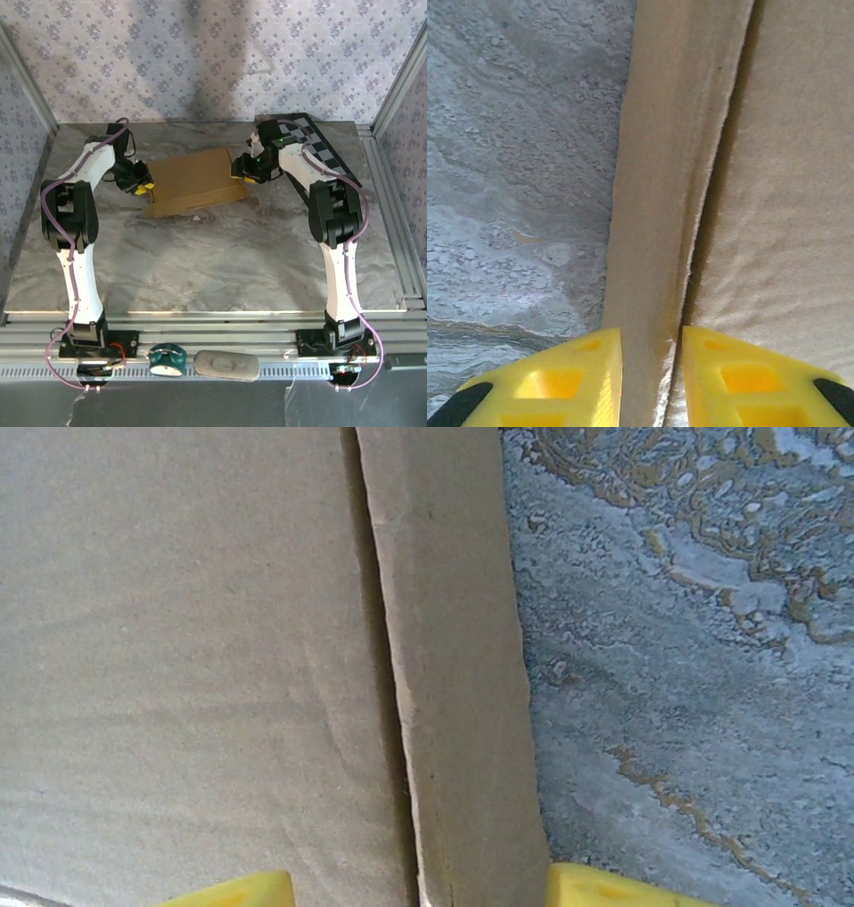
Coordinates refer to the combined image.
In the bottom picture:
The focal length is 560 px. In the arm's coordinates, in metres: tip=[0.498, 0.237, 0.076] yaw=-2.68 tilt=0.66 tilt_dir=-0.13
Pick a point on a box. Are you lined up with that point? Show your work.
Box: at (169, 624)
Spot straight below the gripper: (440, 880)
Gap right in the image ≈ -0.080 m
Gap up in the image ≈ 0.046 m
Image right, in the arm's axes = (cos(yaw), sin(yaw)) = (cos(-2.68), sin(-2.68)) = (-0.895, -0.445)
Image up, in the arm's axes = (-sin(yaw), cos(yaw)) = (0.445, -0.895)
Move = gap right × image right + gap up × image up = -0.080 × (-0.895, -0.445) + 0.046 × (0.445, -0.895) = (0.092, -0.006) m
Goal = tip + move = (0.498, 0.237) + (0.092, -0.006) = (0.590, 0.231) m
Length of the move = √(0.092² + (-0.006)²) = 0.092 m
Lined up (within 0.02 m)? 0.092 ≥ 0.02, so no
